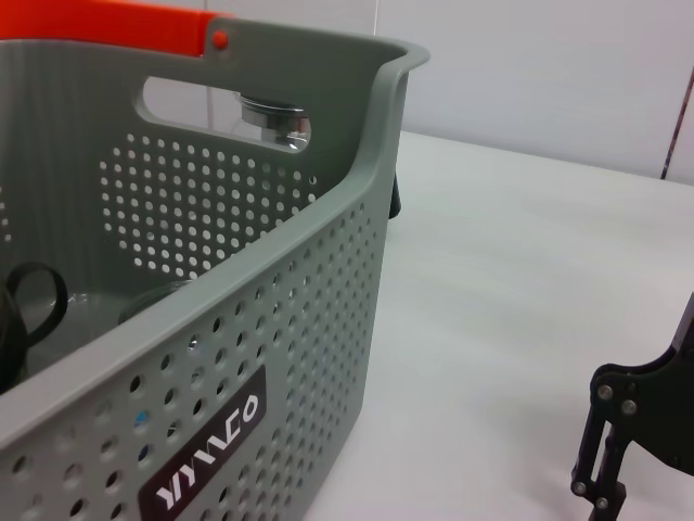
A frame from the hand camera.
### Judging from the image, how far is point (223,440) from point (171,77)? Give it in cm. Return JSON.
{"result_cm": 24.2}

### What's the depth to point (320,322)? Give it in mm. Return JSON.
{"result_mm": 247}

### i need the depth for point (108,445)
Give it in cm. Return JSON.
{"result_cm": 15.0}

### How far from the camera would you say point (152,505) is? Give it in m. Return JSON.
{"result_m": 0.170}

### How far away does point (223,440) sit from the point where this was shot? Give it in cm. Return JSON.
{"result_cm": 19.5}

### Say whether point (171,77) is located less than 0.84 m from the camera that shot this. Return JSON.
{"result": true}

